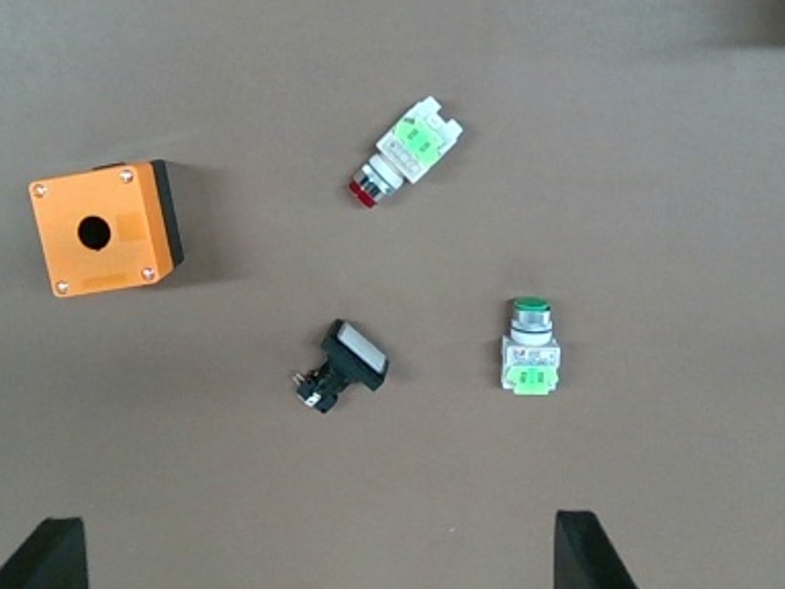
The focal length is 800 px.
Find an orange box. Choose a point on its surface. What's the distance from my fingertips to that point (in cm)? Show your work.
Where the fingertips would meet: pixel (326, 531), depth ≈ 16.4 cm
Orange box: pixel (109, 228), depth ≈ 51.4 cm
Forward = object depth - fingertip depth = 51.4 - 16.4 = 35.0 cm
Right of the fingertips ≈ -16.3 cm
Down from the fingertips ≈ -6.5 cm
Straight-line distance = √(forward² + right² + down²) = √(35.0² + (-16.3)² + (-6.5)²) = 39.2 cm
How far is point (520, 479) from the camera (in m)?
0.595
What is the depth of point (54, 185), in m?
0.503
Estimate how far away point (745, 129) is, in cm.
54.6
